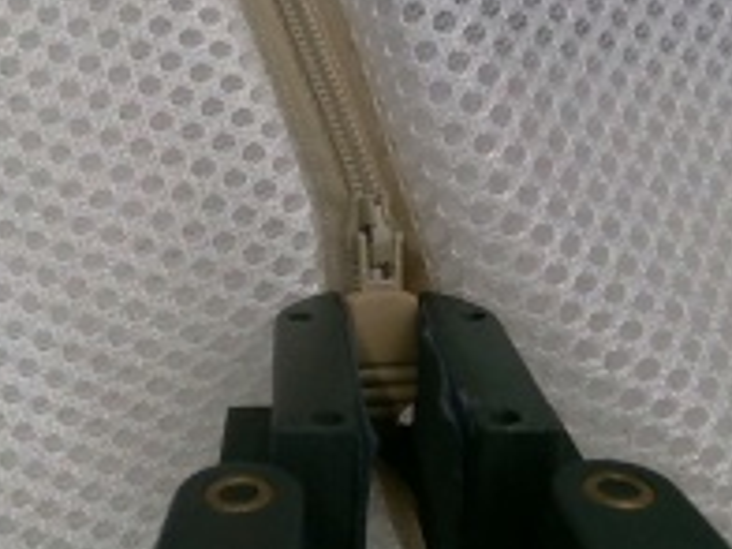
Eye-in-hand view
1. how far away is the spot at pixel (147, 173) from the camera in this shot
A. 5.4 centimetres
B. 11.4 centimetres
B
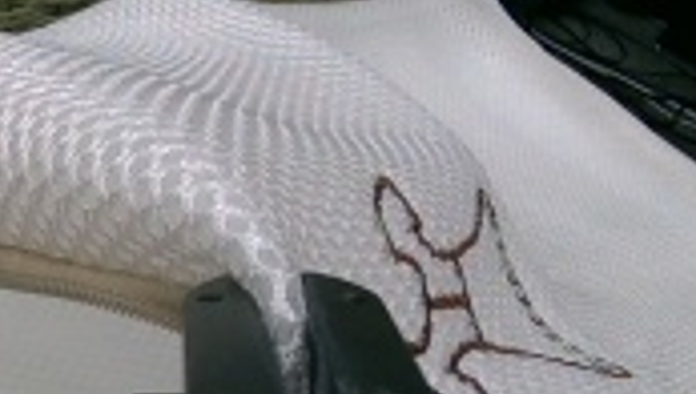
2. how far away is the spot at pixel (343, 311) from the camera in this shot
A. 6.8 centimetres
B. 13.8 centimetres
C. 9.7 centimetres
C
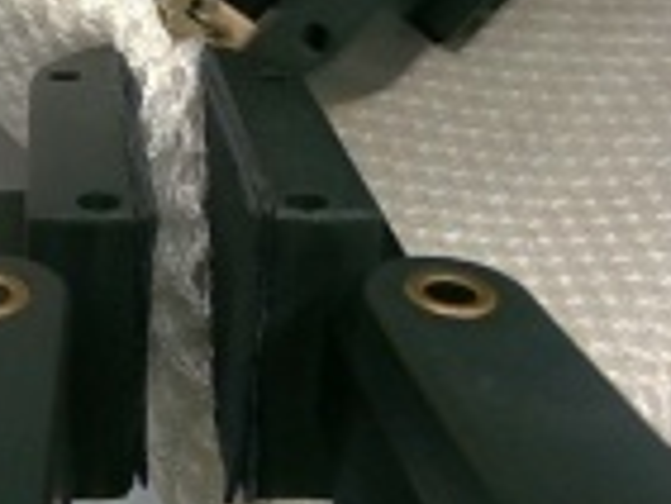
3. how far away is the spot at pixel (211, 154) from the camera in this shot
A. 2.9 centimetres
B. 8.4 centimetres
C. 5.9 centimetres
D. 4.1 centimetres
B
